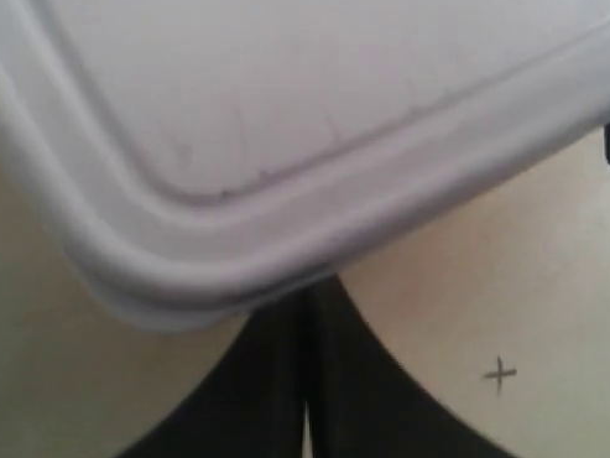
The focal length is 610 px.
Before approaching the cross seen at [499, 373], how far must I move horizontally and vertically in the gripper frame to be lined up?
2.1 inches right and 1.7 inches down
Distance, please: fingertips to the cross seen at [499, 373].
3.0 inches
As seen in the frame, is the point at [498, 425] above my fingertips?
no
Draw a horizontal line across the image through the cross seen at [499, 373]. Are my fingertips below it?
no
